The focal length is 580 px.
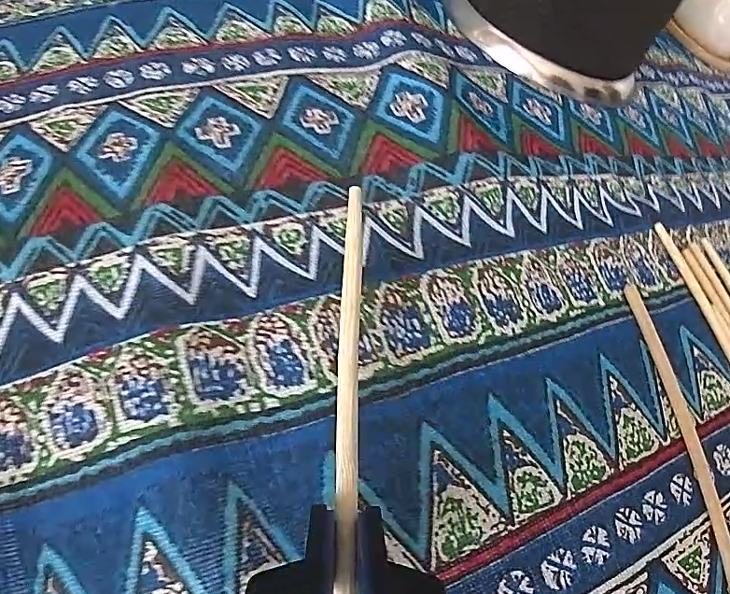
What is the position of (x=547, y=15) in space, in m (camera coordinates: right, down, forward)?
(0.087, -0.137, 0.242)

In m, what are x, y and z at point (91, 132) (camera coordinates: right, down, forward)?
(-0.092, -0.060, 0.177)

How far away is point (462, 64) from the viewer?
25.0cm

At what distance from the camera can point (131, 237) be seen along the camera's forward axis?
15.7 centimetres

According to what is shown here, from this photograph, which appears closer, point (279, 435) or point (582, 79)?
point (279, 435)

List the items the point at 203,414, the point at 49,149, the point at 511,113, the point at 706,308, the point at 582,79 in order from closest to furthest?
the point at 203,414 < the point at 49,149 < the point at 706,308 < the point at 511,113 < the point at 582,79

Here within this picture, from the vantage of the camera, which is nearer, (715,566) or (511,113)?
(715,566)

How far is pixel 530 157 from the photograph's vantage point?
0.728 ft

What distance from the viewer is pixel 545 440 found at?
0.513 ft

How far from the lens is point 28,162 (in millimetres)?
163

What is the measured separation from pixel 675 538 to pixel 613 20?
0.738ft

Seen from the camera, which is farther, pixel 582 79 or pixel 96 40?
pixel 582 79

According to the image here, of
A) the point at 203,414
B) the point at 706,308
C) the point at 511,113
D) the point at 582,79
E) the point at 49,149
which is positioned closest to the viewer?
the point at 203,414

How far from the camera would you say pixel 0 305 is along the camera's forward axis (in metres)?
0.136

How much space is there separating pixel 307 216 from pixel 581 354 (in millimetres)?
97

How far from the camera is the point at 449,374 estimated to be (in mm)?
159

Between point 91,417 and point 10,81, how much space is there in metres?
0.147

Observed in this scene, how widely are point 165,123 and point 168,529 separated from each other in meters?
0.133

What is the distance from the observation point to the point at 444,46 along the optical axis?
25.2 cm

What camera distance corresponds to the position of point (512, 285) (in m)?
0.183

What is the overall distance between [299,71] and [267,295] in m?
0.107

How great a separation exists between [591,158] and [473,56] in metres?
0.075

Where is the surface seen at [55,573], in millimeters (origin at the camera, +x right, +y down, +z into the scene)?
(-70, 60, 105)
